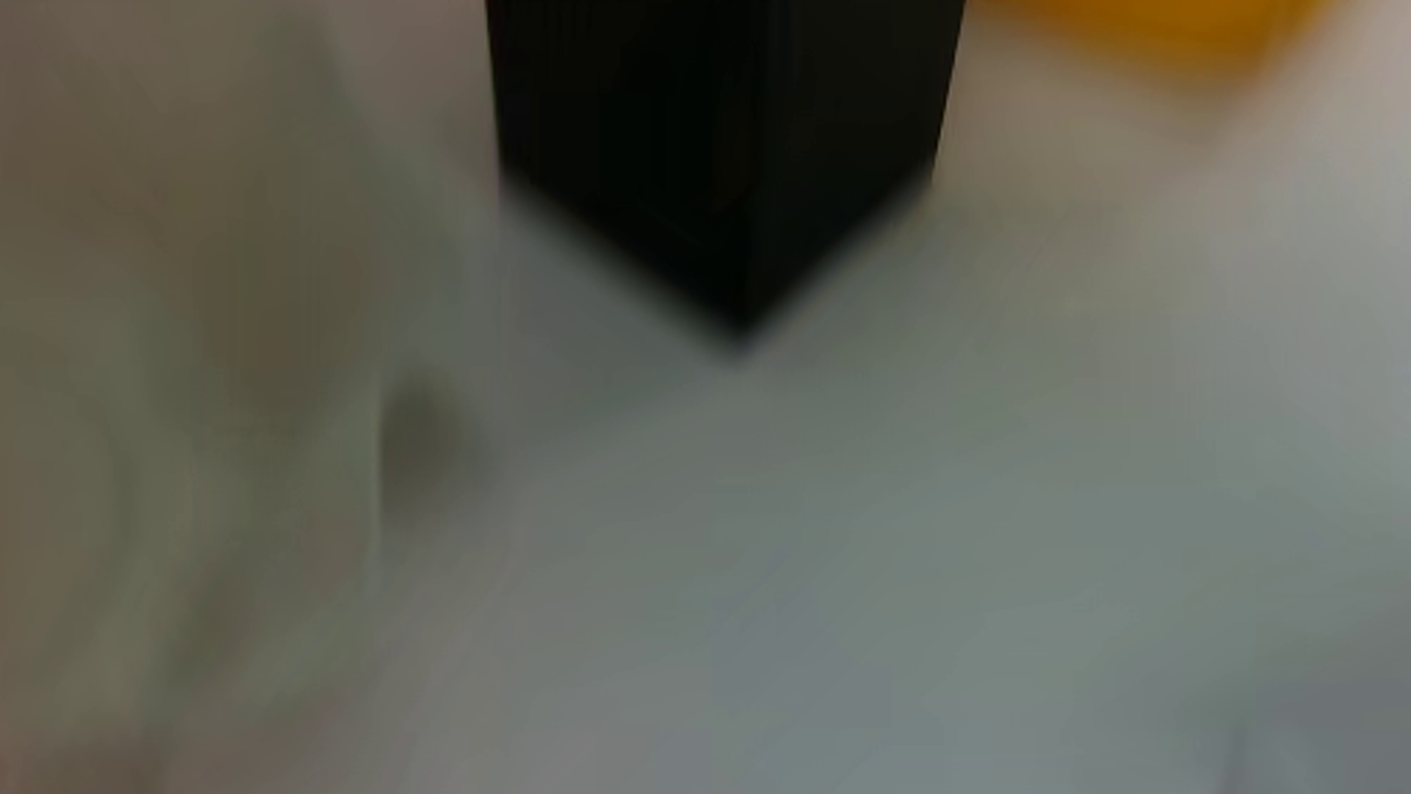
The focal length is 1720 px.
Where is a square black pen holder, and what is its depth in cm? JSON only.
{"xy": [726, 49], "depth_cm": 31.3}
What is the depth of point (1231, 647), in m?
0.329
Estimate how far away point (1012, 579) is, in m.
0.333
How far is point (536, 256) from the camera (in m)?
0.364
